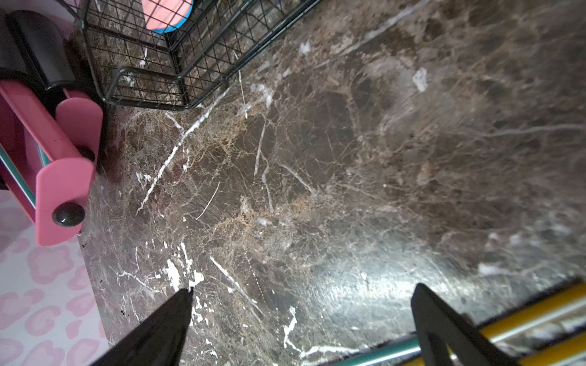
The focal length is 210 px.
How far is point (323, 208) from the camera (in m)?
0.155
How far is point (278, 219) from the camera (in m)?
0.180
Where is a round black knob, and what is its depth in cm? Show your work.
Location: (68, 214)
Edge pixels: (68, 202), (68, 227)
Apparent span = 227 − 202 = 25 px
Physical span ≈ 3.3 cm
Distance = focal length × physical span / apparent span = 210 × 3.3 / 25 = 27.7 cm
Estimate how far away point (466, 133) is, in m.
0.106
